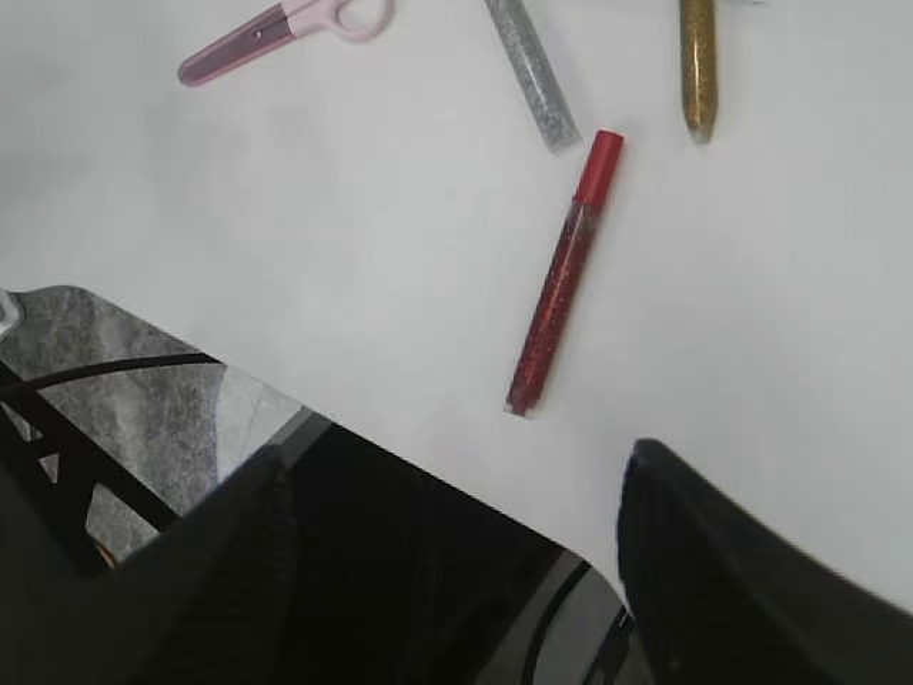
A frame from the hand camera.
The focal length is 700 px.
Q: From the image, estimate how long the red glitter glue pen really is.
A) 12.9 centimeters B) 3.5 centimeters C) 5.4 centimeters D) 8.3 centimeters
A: A)
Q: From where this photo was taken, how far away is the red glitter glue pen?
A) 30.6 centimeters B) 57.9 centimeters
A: A)
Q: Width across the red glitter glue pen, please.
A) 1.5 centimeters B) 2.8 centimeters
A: A)
